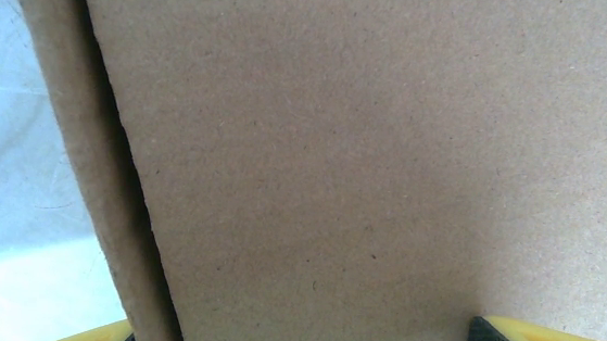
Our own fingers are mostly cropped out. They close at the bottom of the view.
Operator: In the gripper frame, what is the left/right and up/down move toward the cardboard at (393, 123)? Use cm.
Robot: Right 1.3 cm / up 4.9 cm.
